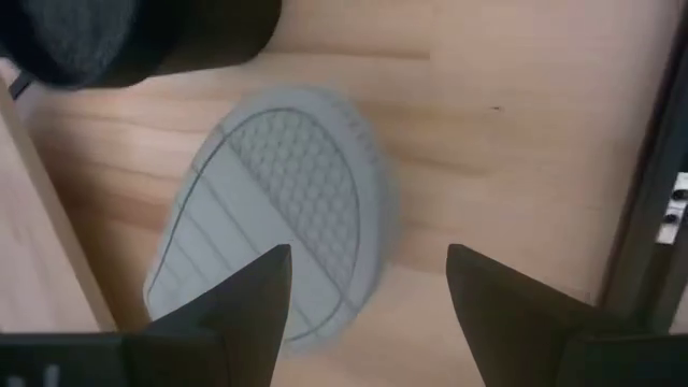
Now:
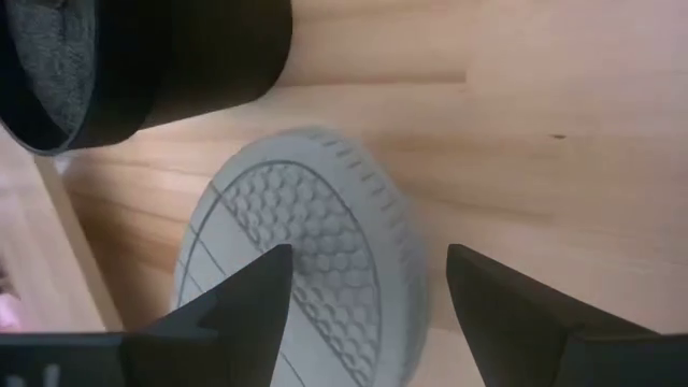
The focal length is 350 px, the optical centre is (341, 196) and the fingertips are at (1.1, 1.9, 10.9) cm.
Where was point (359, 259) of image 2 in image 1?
[344, 187]
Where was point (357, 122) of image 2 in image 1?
[336, 88]
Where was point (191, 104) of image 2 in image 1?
[196, 60]
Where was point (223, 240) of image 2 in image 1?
[225, 176]
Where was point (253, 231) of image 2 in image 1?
[254, 168]
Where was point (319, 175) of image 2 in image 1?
[316, 121]
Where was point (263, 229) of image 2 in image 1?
[264, 166]
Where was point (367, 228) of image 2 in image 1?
[351, 163]
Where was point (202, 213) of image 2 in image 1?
[207, 152]
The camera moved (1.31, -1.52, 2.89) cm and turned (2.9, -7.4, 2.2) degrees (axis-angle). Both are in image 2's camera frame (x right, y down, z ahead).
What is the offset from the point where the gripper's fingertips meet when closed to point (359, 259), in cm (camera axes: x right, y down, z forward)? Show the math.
In image 1: (344, 187)
Lens distortion: small
With the camera's turn undone = (344, 187) rotated by (-2.9, 7.4, -2.2) degrees = (389, 204)
Shift in y = 204 − 259 = -55 px
Pixels from centre = 204 − 196 = 8 px
Depth = (focal length × move down − pixels from centre × move ahead) / shift = (350 × (-1.52) − 8 × 2.89) / (-55) = (-532 − 23.12) / (-55) = -555.12 / (-55) = 10.1 cm
Right of the camera = (x − centre x) × depth / focal length = (359 − 341) × 10.1 / 350 = 0.5 cm
Down from the camera = (y − centre y) × depth / focal length = (259 − 196) × 10.1 / 350 = 1.8 cm
From the fingertips = (right, down, depth) − fingertips = (0.5, 1.8, 10.1) − (1.1, 1.9, 10.9) = (-0.6, -0.1, -0.8) cm
Would the fingertips close on that exact spot? yes
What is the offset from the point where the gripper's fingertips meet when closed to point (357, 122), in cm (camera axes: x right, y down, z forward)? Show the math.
In image 1: (336, 88)
Lens distortion: small
With the camera's turn undone = (336, 88) rotated by (-2.9, 7.4, -2.2) degrees = (377, 106)
Shift in x = 377 − 357 = 20 px
Pixels from centre = 377 − 341 = 36 px
Depth = (focal length × move right − pixels from centre × move ahead) / shift = (350 × 1.31 − 36 × 2.89) / 20 = (458.5 − 104.04) / 20 = 354.46 / 20 = 17.7 cm
Right of the camera = (x − centre x) × depth / focal length = (357 − 341) × 17.7 / 350 = 0.8 cm
Down from the camera = (y − centre y) × depth / focal length = (122 − 196) × 17.7 / 350 = -3.7 cm
From the fingertips = (right, down, depth) − fingertips = (0.8, -3.7, 17.7) − (1.1, 1.9, 10.9) = (-0.3, -5.6, 6.8) cm
Would the fingertips close on that exact spot? no
